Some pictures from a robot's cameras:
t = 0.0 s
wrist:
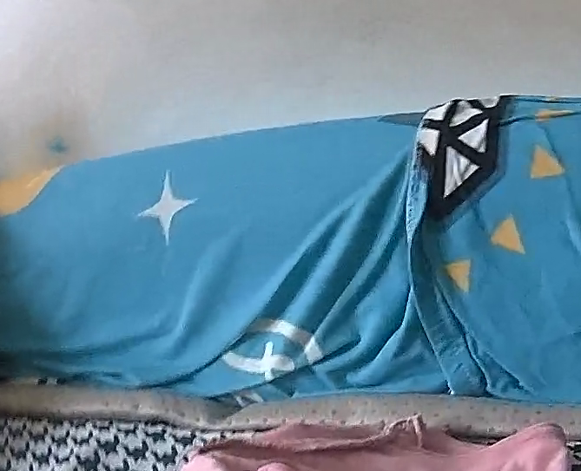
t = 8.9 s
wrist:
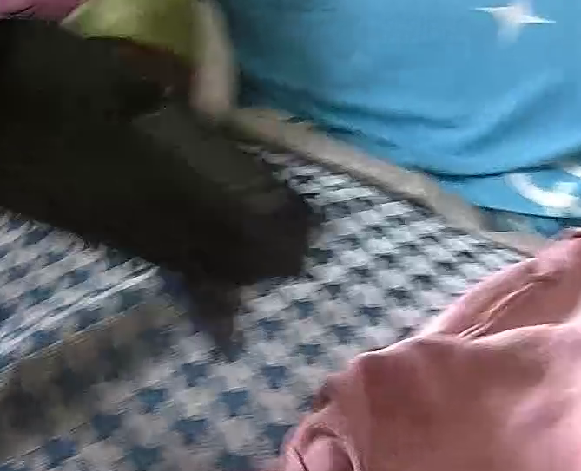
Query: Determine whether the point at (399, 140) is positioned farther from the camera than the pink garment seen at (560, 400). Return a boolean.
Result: true
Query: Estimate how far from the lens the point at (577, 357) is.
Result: 0.200 meters
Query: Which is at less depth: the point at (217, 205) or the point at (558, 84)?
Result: the point at (217, 205)
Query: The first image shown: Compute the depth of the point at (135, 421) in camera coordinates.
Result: 0.435 meters
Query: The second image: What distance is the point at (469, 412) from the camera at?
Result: 0.183 meters
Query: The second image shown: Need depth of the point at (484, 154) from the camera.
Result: 0.403 meters
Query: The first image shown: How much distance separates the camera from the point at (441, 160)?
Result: 0.373 meters
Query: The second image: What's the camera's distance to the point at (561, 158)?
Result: 0.374 meters
